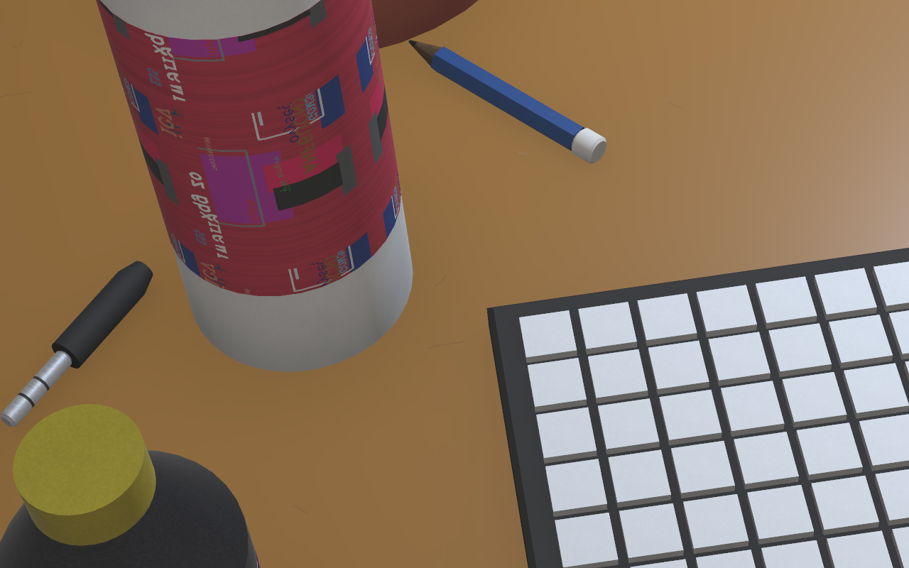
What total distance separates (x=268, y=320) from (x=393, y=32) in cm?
15.4

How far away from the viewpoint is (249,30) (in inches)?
19.86

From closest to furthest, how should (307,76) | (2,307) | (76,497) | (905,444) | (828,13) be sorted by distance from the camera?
(76,497) < (307,76) < (905,444) < (2,307) < (828,13)

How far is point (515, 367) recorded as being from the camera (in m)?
0.60

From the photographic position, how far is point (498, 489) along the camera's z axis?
0.59m

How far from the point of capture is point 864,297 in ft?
1.97

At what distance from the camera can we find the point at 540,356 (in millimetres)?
598

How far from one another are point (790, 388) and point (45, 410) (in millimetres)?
238

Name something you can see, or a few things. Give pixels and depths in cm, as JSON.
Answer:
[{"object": "pencil", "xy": [514, 101], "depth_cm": 67.6}]

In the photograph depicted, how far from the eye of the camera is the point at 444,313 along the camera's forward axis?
24.88 inches

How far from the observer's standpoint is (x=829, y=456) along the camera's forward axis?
0.56m

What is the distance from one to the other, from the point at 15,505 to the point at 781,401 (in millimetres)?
240

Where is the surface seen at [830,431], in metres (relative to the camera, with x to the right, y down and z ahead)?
(0.112, 0.044, 0.571)

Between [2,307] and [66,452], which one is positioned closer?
[66,452]

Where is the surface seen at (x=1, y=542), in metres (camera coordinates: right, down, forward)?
(-0.111, 0.063, 0.469)

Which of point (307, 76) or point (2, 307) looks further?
point (2, 307)

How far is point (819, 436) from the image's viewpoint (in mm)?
570
